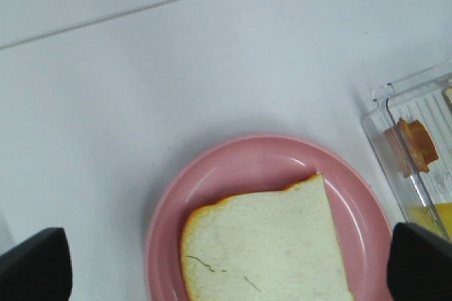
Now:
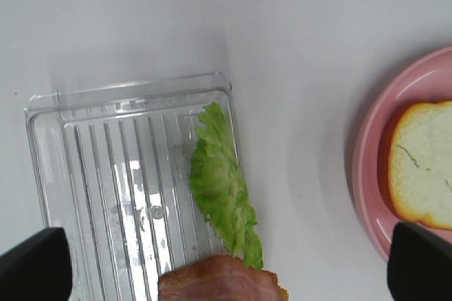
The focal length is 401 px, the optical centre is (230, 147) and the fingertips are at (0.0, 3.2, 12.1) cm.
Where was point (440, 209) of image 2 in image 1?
out of view
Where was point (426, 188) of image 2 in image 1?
[227, 290]
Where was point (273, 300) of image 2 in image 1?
out of view
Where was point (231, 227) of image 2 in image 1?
out of view
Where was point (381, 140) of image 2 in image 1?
[175, 253]
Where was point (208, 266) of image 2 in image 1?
out of view
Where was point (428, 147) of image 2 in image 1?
[218, 248]
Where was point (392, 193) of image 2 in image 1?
out of view
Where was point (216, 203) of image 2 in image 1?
out of view
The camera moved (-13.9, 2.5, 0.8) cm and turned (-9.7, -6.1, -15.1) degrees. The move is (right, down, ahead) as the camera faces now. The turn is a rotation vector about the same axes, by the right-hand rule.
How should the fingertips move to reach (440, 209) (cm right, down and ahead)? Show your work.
Same point in image 1: out of view, so can't triangulate
Depth by eye ≈ 30.7 cm
Right of the camera ≈ 15.9 cm
Down from the camera ≈ 4.6 cm
Offset = (right, down, depth) − fingertips = (15.9, 4.6, 30.7) − (0.0, 3.2, 12.1) = (15.9, 1.4, 18.6) cm
Between the fingers? no
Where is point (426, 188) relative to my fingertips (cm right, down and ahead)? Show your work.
Same point in image 1: (227, 290)
Lens distortion: small
With the camera's turn undone = (227, 290) rotated by (9.7, 6.1, 15.1) degrees = (242, 218)
Parallax in x = 242 − 426 = -184 px
Pixels from centre = 242 − 230 = 12 px
Depth = (focal length × move right − pixels from centre × move ahead) / parallax = (401 × (-13.9) − 12 × 0.8) / (-184) = (-5573.9 − 9.6) / (-184) = -5583.5 / (-184) = 30.3 cm
Right of the camera ≈ 14.6 cm
Down from the camera ≈ 3.0 cm
Offset = (right, down, depth) − fingertips = (14.6, 3.0, 30.3) − (0.0, 3.2, 12.1) = (14.6, -0.2, 18.2) cm
Between the fingers? no
